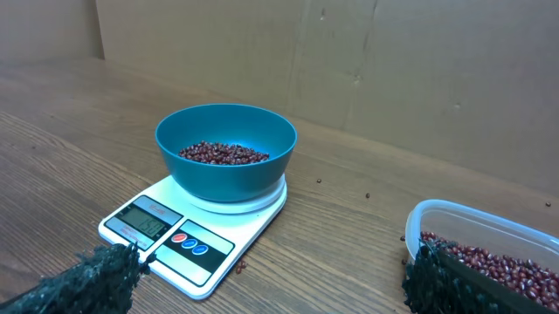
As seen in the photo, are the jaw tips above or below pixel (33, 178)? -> below
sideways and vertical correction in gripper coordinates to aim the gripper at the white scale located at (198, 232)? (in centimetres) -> left 8.6 centimetres, down 13.2 centimetres
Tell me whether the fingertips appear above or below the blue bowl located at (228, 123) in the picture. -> below
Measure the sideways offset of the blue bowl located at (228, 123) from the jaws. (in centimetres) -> left 7.5 centimetres
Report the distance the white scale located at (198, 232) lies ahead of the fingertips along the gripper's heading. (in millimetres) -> about 172 millimetres
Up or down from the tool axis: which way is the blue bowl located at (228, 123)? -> down
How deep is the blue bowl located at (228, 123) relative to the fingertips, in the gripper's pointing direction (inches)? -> about 13.0 inches
